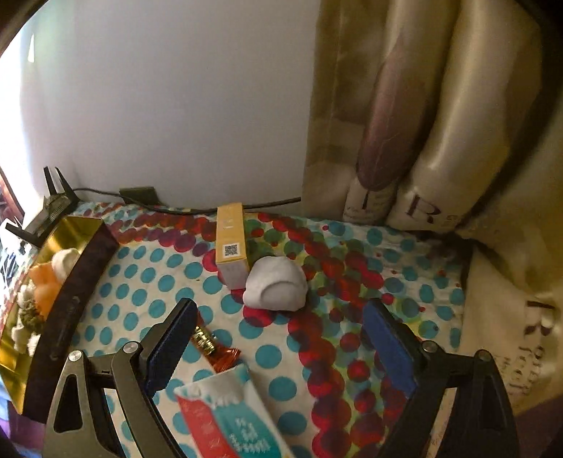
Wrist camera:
The distance between the lens and the surface at (422, 119) is 14.9cm.
Between the surface at (245, 324) and the surface at (415, 72), the lens is nearest to the surface at (415, 72).
distance from the surface at (422, 119) to the surface at (396, 309) is roughly 19.1cm
The front-to-back separation from the surface at (396, 309) back to the surface at (122, 198) is 16.2cm.
The 3D distance between the surface at (456, 299) and the surface at (245, 324) comes to 24.7cm.
The surface at (231, 146) appears at a camera distance of 27.0cm.
